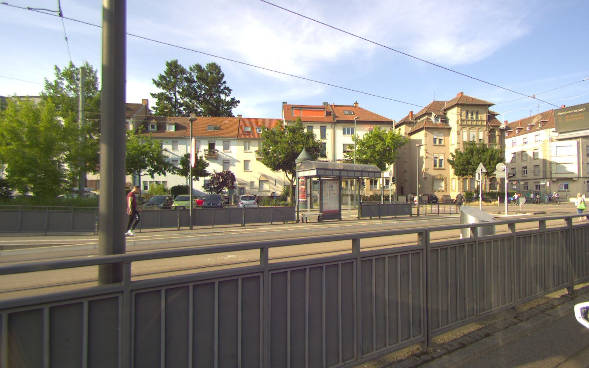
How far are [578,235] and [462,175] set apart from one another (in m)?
51.9

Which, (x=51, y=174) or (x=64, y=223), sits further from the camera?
(x=51, y=174)

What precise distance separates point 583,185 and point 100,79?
83.1m

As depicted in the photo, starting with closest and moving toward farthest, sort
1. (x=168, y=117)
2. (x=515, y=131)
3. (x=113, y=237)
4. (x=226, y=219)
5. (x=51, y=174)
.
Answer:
(x=113, y=237) → (x=226, y=219) → (x=51, y=174) → (x=168, y=117) → (x=515, y=131)

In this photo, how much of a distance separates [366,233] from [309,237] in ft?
8.00

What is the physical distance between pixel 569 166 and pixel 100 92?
79709 mm

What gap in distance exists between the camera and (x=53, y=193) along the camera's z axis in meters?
19.4

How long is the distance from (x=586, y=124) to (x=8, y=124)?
27739 millimetres

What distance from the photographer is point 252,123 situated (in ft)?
167

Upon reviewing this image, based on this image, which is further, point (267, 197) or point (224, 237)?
point (267, 197)

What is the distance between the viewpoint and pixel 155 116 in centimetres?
5059

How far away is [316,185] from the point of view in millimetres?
16151

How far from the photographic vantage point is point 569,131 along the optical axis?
774cm

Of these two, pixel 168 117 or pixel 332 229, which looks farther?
pixel 168 117

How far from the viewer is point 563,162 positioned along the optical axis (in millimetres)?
59955

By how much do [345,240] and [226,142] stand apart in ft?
152

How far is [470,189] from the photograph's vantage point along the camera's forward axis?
46.7 meters

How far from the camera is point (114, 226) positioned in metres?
11.4

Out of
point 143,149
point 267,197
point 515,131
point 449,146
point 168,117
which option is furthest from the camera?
point 515,131

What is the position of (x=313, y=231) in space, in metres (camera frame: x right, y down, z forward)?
(0.68, 1.73, 12.10)

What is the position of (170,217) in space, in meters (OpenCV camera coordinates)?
(-5.22, 1.24, 12.49)

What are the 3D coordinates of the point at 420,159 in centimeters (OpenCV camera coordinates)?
(2137, -443, 5219)

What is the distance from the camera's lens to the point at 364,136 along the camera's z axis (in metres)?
41.1
